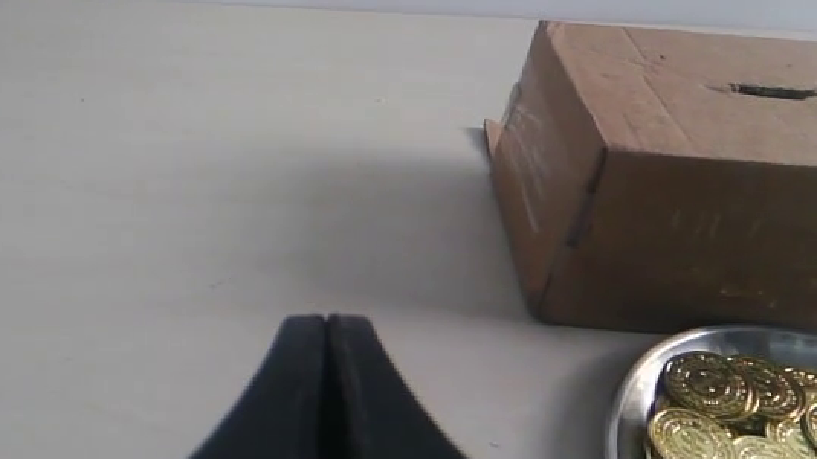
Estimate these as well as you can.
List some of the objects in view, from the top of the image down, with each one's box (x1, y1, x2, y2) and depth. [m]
brown cardboard box: [493, 23, 817, 331]; 0.319 m
gold coin: [663, 351, 753, 421]; 0.336 m
gold coin: [728, 355, 806, 421]; 0.333 m
gold coin: [783, 366, 817, 398]; 0.350 m
gold coin: [800, 403, 817, 445]; 0.324 m

